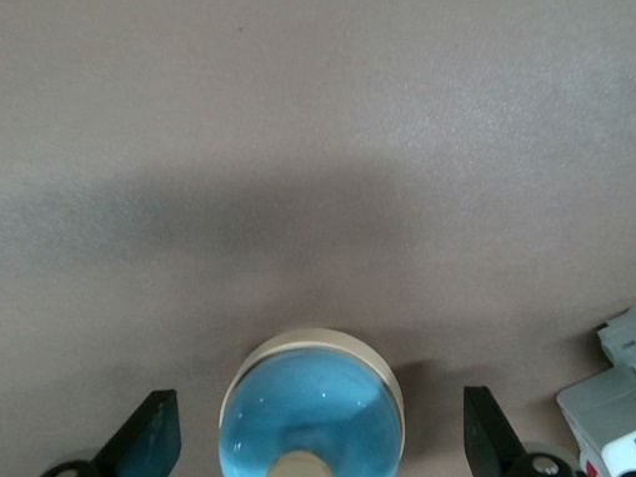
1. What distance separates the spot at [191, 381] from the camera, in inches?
7.2 in
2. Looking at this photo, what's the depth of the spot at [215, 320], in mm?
178 mm
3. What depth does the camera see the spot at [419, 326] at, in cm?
17.1 cm
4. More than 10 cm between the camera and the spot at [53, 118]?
Yes
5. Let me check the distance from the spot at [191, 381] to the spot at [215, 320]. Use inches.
1.0 in
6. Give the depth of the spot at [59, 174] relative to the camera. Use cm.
17.6 cm
